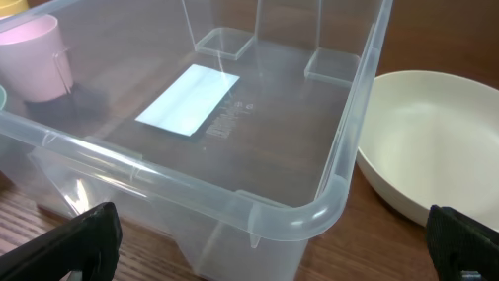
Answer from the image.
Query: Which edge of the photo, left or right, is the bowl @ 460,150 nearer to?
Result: right
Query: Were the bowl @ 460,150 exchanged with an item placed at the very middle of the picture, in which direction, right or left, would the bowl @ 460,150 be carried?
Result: left
